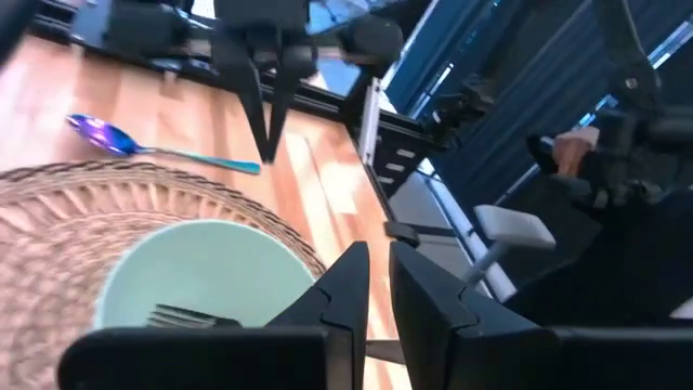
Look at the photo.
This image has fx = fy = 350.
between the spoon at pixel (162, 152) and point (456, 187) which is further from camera point (456, 187)
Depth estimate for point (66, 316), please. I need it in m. 0.259 metres
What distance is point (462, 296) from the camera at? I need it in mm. 70 millimetres
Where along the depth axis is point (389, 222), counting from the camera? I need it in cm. 54.2 centimetres
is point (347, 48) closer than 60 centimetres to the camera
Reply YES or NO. YES
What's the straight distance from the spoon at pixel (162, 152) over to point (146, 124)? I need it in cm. 5.1 centimetres
